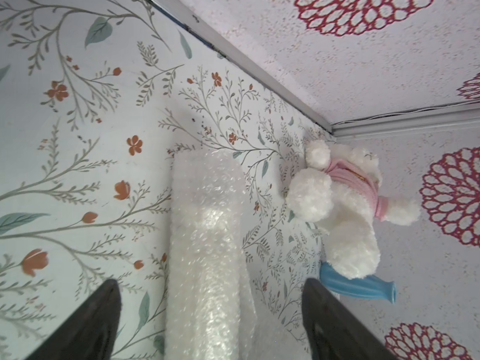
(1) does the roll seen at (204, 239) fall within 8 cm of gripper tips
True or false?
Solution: False
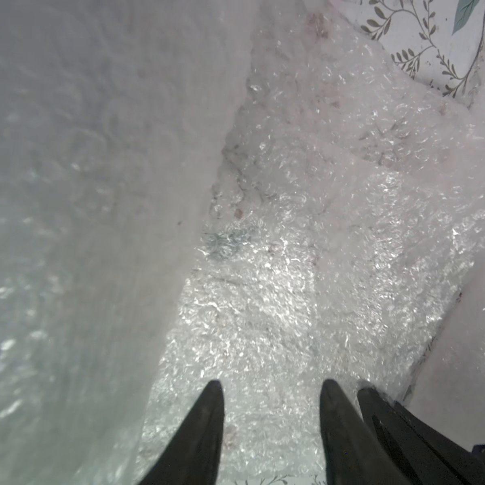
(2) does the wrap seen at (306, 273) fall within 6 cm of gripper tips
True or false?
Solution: False
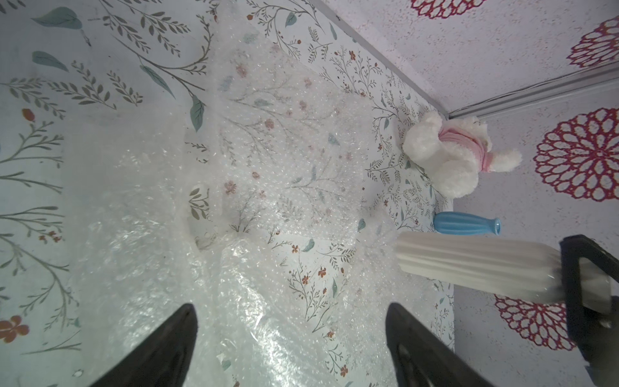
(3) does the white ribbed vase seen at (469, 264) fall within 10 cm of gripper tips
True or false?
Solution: False
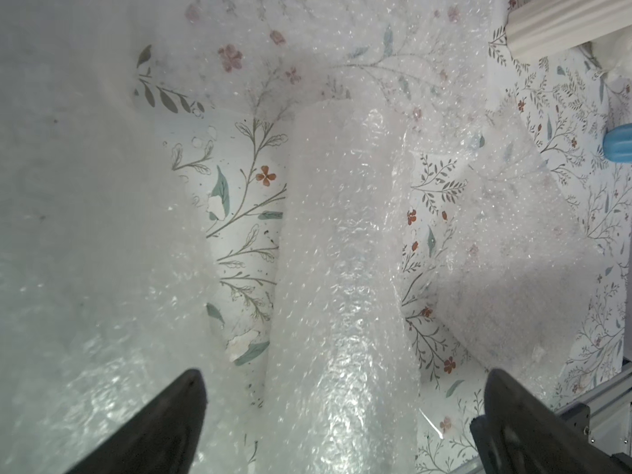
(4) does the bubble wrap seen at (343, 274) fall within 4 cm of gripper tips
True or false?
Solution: False
